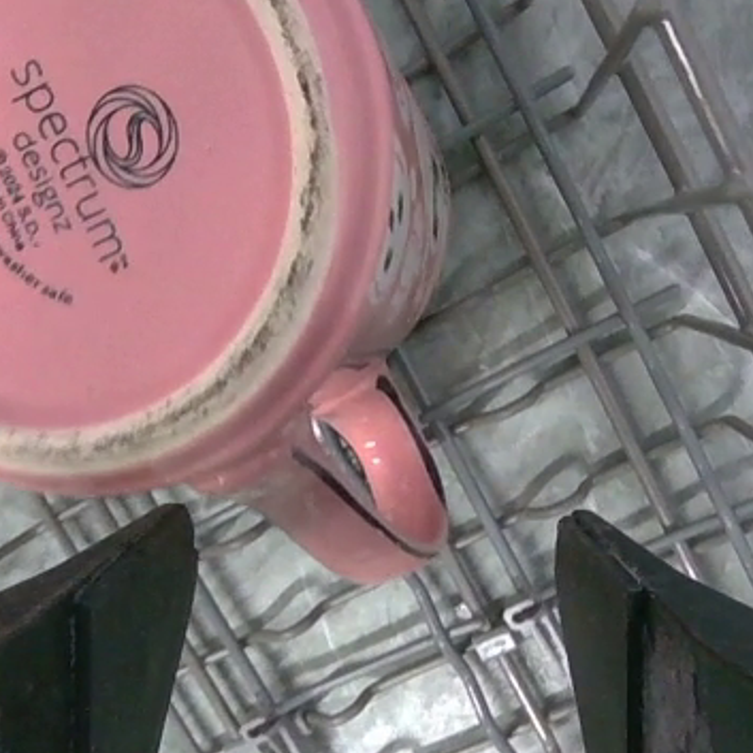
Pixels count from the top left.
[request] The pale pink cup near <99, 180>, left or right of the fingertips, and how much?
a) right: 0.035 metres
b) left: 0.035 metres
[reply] b
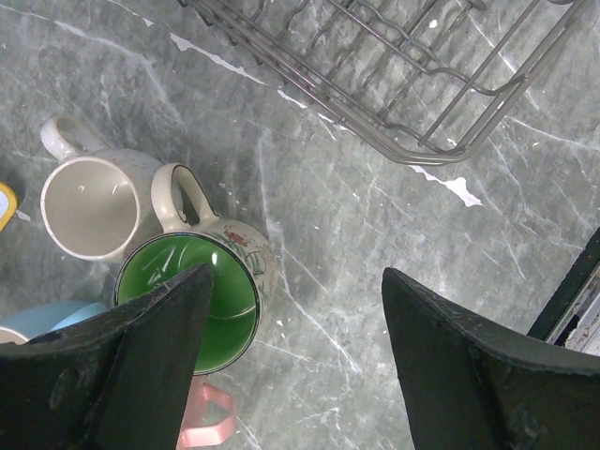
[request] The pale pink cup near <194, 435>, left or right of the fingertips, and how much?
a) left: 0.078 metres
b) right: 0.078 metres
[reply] a
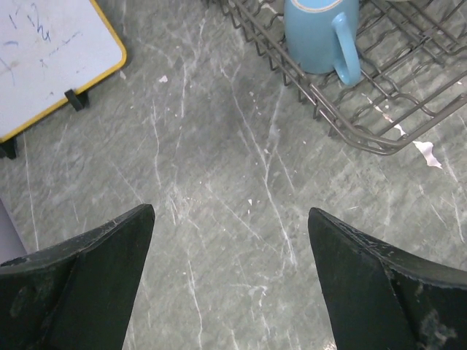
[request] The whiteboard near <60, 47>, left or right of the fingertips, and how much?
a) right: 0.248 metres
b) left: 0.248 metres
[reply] b
